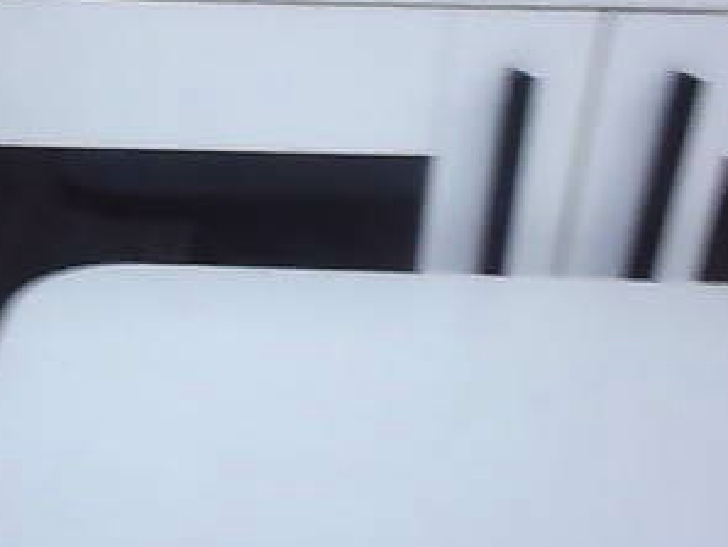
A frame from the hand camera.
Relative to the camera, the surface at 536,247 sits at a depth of 56.7cm.
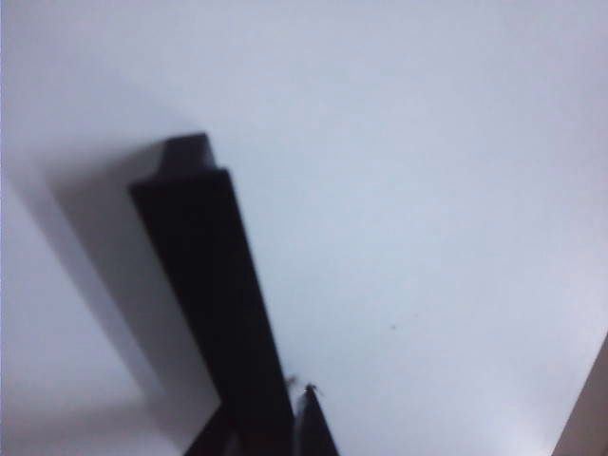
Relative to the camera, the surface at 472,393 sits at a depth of 12.5cm.
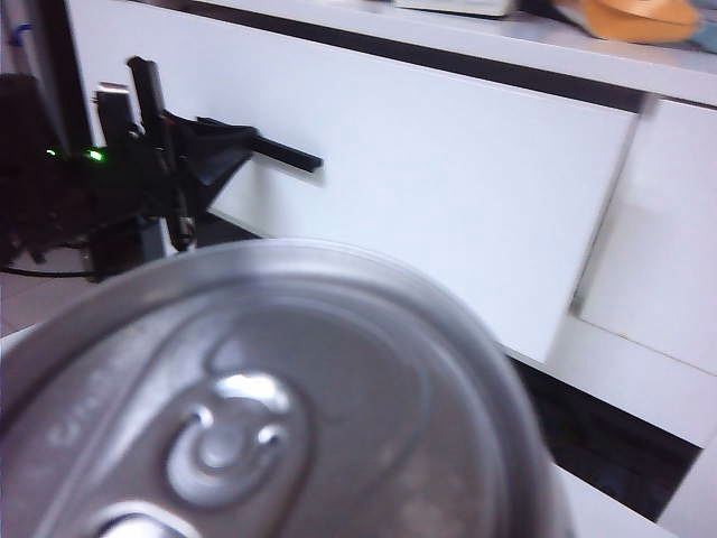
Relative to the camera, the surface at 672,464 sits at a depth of 44.9cm.
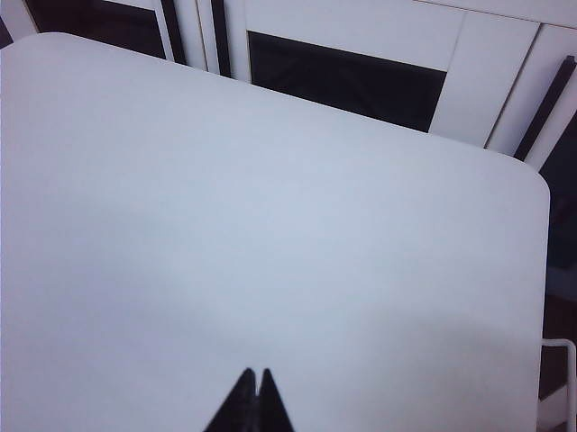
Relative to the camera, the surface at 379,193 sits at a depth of 40.7cm.
